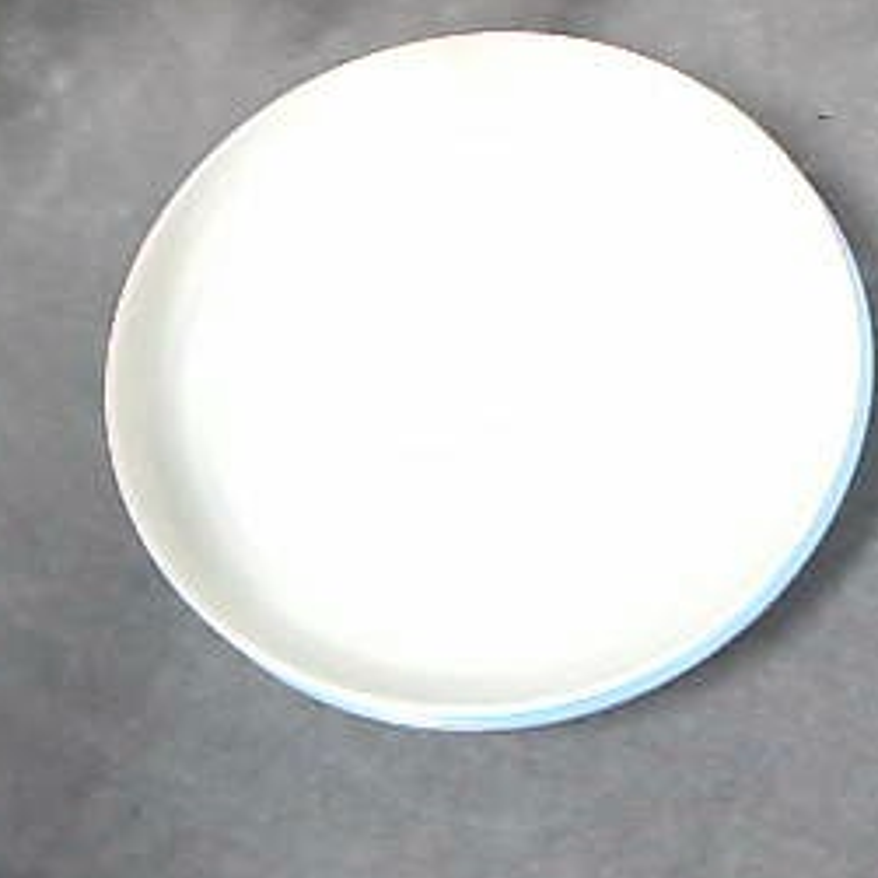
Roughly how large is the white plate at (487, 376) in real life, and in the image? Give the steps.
Physical size ~ 20.0 cm
Opposite edges: (230, 638), (750, 119)
Size in pixels = sqrt((750 - 230)**2 + (638 - 119)**2) = 735 px
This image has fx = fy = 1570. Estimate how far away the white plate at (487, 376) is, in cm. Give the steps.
Depth = focal length * physical size / size in pixels = 1570 * 20.0 / 735 = 42.7 cm
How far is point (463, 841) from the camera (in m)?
0.39
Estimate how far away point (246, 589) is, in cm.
41.6
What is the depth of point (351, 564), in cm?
42.0
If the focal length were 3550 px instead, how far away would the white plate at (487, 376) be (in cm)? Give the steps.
Depth = focal length * physical size / size in pixels = 3550 * 20.0 / 735 = 96.6 cm
